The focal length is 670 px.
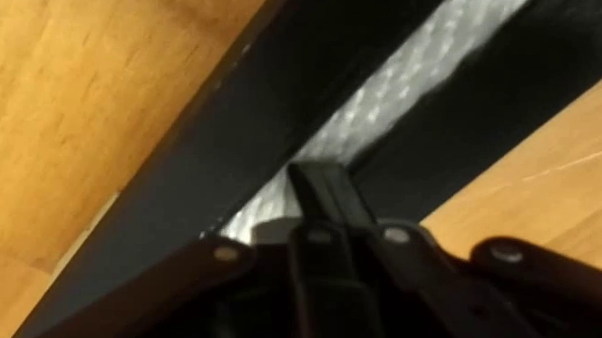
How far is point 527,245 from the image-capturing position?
13.1 centimetres

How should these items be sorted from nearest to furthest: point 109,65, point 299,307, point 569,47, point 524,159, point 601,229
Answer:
point 299,307
point 569,47
point 109,65
point 524,159
point 601,229

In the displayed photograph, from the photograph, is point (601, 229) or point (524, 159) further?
point (601, 229)

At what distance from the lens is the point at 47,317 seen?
221 millimetres

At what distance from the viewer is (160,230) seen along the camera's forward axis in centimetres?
19.0

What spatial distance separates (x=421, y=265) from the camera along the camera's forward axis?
122mm

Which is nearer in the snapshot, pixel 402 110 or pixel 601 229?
pixel 402 110

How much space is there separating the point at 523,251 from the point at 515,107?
0.150ft

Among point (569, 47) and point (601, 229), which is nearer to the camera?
point (569, 47)

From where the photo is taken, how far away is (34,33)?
20.9 centimetres

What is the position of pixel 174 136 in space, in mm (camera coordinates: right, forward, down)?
(-33, 172, -9)

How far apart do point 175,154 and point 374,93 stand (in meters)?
0.053

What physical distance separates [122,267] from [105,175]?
61 millimetres

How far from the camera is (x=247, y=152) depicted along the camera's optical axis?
0.561ft

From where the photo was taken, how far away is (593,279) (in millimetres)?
122

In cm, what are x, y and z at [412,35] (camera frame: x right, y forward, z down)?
(2.4, 14.9, -2.9)

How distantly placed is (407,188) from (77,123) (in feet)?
0.405

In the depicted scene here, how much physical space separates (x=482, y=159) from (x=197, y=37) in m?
0.095

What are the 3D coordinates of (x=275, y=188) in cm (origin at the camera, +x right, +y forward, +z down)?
(-0.7, 17.9, 0.5)

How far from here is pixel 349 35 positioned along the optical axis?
14.9 cm

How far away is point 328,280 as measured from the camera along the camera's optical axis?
108mm

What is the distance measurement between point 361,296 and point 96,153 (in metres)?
0.165

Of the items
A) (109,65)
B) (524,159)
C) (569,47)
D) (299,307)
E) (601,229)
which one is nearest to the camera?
(299,307)
